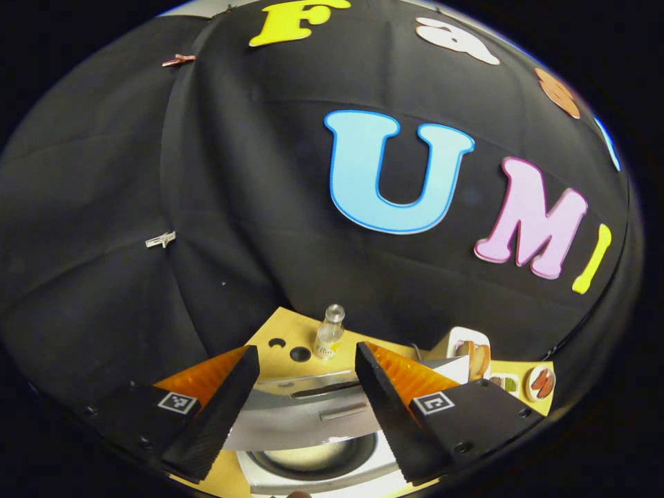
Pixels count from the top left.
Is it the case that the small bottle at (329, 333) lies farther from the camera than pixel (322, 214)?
No

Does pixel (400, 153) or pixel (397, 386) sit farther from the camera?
Pixel (400, 153)

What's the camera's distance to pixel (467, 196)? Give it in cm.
About 42.0 centimetres

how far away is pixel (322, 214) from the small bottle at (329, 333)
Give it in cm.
About 31.6 centimetres

